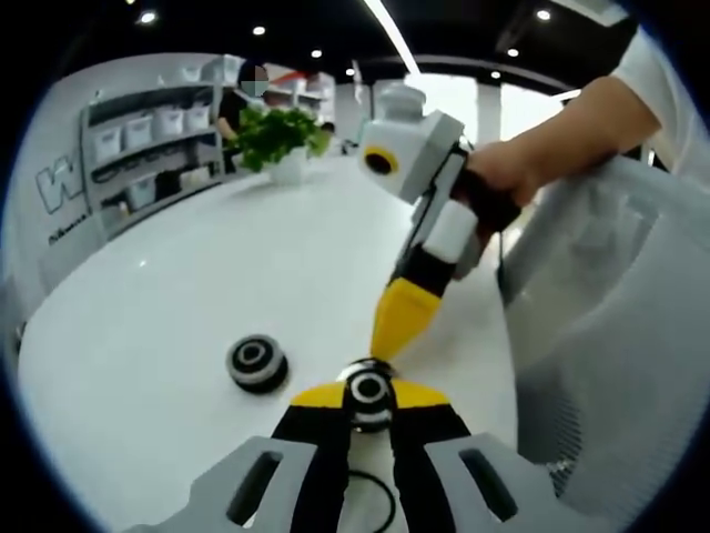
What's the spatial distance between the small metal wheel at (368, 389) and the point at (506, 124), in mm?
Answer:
about 5622 mm
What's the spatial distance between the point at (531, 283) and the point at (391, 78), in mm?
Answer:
about 5728 mm
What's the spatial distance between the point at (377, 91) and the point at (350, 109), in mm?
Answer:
about 809 mm
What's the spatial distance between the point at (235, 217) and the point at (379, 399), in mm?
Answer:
about 510 mm
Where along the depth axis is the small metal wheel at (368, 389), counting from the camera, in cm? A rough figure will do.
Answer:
about 12 cm
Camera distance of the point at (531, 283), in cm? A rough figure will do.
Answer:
about 21 cm
